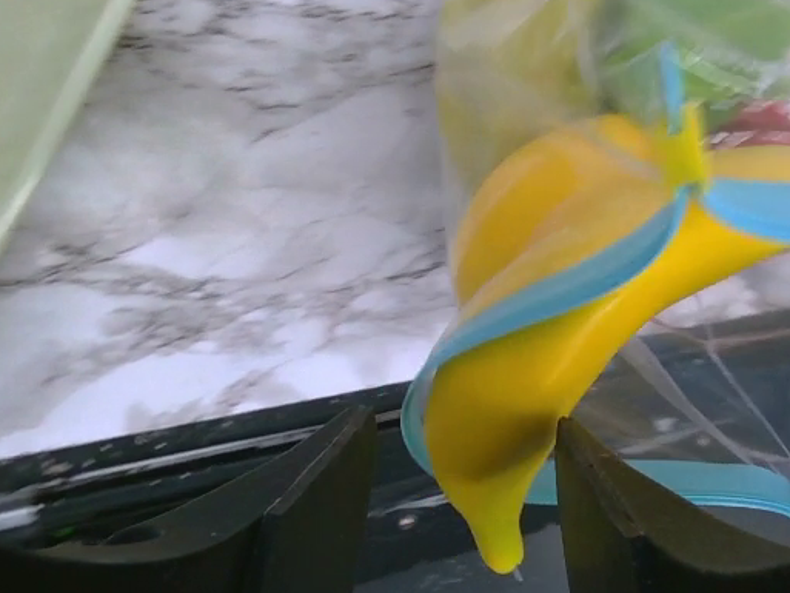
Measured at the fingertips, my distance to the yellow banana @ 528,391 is 0.020 m.
